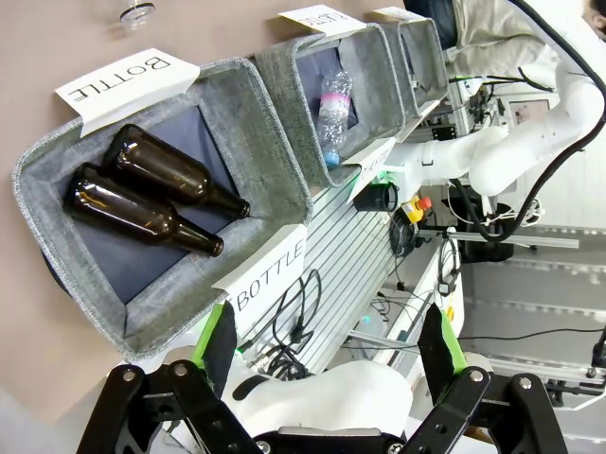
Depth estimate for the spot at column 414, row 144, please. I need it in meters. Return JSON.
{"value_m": 0.947}
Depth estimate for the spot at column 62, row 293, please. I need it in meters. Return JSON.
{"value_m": 0.309}
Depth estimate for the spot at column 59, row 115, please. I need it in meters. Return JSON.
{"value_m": 0.286}
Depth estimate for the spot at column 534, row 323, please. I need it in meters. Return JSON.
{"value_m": 2.500}
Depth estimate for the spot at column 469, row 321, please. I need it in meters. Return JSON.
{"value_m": 2.894}
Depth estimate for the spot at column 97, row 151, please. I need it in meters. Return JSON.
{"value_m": 0.321}
